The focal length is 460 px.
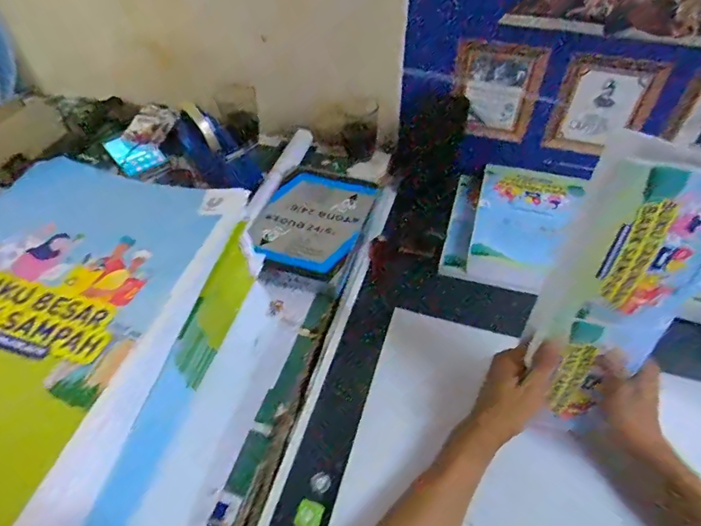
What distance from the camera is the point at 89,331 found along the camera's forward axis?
0.36 metres

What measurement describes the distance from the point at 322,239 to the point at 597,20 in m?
0.44

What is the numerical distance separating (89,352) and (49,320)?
54 millimetres

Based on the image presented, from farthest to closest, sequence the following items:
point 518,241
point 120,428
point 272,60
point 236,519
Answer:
point 272,60
point 518,241
point 236,519
point 120,428

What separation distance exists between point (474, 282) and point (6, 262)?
539 mm

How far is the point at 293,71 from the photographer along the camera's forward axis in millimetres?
734

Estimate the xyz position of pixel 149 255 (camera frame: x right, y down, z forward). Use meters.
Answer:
(-0.174, -0.007, 0.404)

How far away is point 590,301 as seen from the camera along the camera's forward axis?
0.41m

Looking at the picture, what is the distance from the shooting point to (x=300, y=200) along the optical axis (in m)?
0.66

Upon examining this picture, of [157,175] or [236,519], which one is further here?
[157,175]

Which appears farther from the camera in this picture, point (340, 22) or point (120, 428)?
point (340, 22)

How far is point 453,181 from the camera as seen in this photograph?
0.79 meters

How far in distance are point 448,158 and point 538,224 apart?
0.20m

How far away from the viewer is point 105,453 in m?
0.31

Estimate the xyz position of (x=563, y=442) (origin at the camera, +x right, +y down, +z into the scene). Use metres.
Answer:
(0.228, 0.192, 0.489)

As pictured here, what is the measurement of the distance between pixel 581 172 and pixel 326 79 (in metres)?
0.43

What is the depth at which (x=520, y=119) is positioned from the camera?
27.54 inches

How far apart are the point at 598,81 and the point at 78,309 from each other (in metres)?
0.67

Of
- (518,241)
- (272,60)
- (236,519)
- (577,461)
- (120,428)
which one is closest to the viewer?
(120,428)

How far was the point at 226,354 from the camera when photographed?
1.786ft

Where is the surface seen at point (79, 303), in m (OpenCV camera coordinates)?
(-0.218, 0.033, 0.377)

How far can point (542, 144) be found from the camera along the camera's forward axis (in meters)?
0.73
